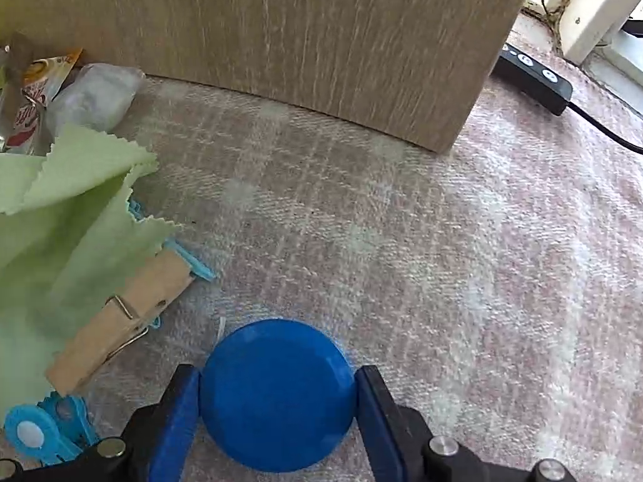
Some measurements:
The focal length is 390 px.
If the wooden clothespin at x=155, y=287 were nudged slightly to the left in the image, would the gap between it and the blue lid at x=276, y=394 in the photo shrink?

no

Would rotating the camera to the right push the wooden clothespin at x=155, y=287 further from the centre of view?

yes

